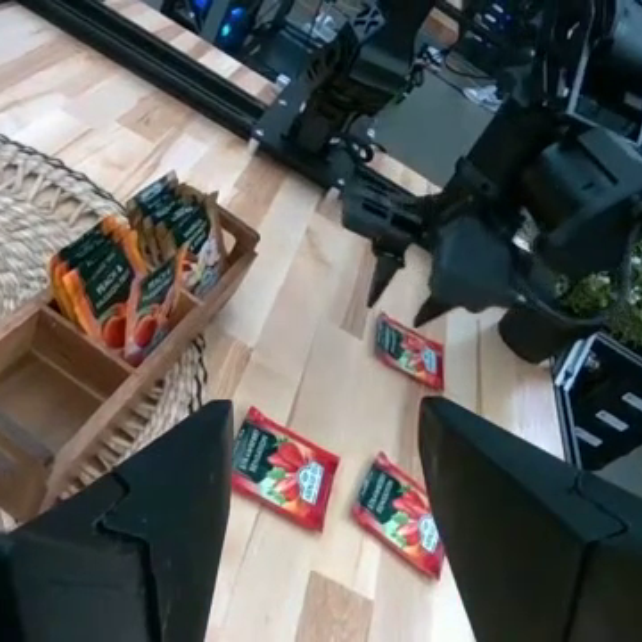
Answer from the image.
Is the red tea sachet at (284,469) past the 53 cm mark from the gripper's fingertips when measured in a straight line? Return a boolean.
False

When the wooden divided tray at (22,400) is moved to the red tea sachet, does it go right or left in the photo?
Right

